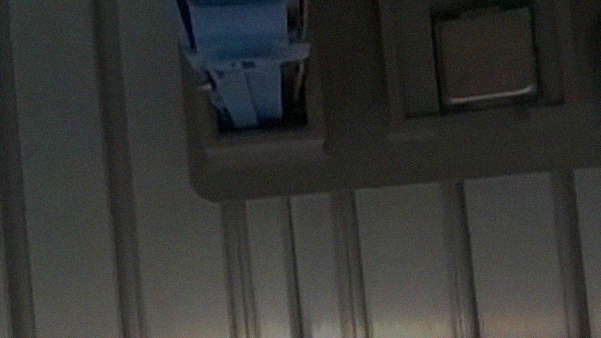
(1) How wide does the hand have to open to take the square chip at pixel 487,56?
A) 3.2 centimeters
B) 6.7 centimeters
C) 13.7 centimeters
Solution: A)
